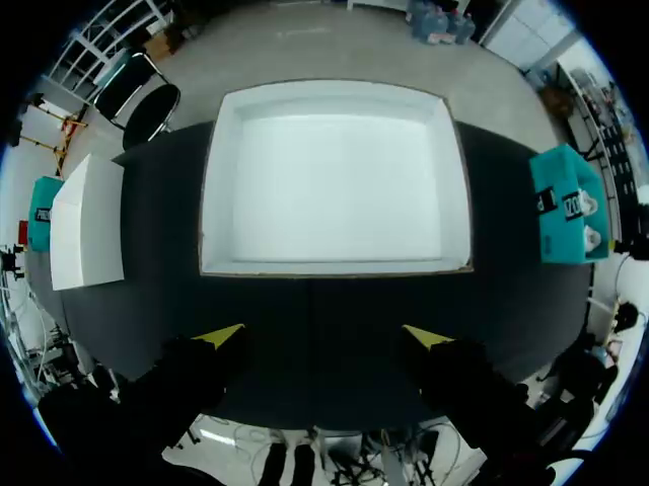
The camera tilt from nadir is 2 deg.
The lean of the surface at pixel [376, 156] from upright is 90 deg.
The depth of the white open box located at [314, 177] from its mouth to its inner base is 9.7 cm.
